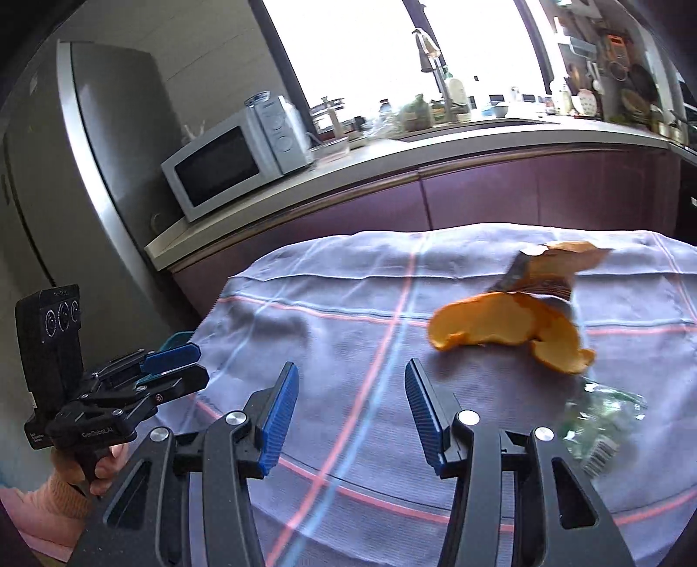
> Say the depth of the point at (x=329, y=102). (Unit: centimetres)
80.3
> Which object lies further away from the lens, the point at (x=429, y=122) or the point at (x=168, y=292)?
point at (x=429, y=122)
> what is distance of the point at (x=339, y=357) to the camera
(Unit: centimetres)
22.7
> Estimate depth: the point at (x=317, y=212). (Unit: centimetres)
58.4
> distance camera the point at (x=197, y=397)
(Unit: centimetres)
23.0
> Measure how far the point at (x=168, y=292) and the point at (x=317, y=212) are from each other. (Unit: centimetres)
52.2
